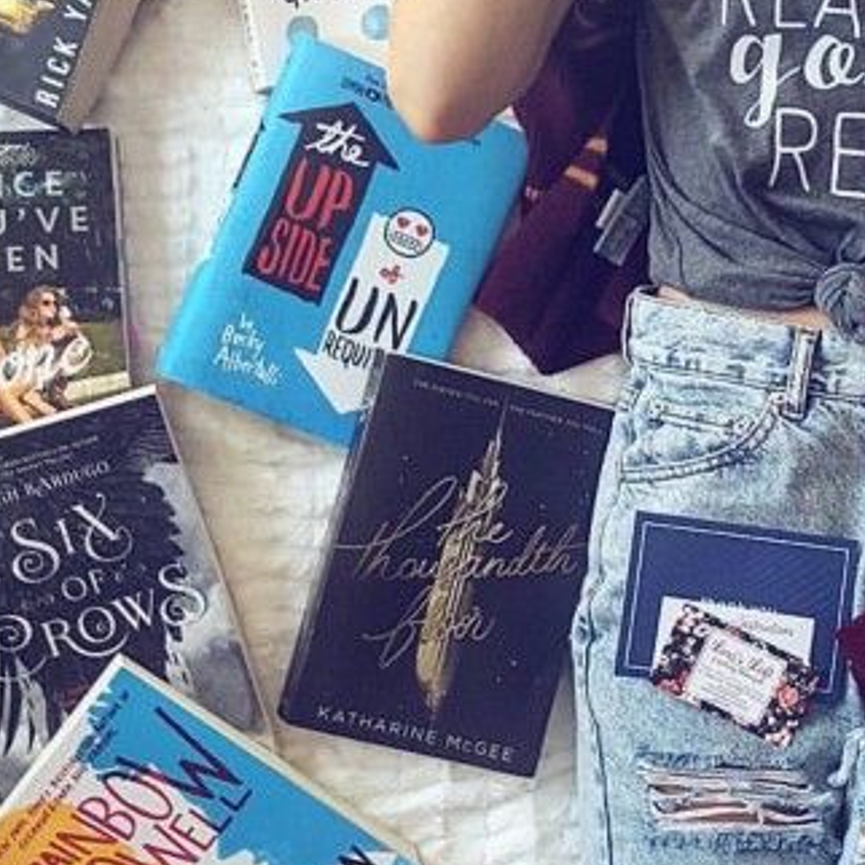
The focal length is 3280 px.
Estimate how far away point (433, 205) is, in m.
1.98
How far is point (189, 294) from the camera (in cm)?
195.5
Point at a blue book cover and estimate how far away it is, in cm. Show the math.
Pixel: (337, 245)
Edge pixels: (240, 406), (406, 132)
Size in pixels = sqrt((406 - 240)^2 + (406 - 132)^2) = 320 px
True size ≈ 19.2 cm
Distance = focal length * true size / size in pixels = 3280 * 19.2 / 320 = 196.8 cm
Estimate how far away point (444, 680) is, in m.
1.97
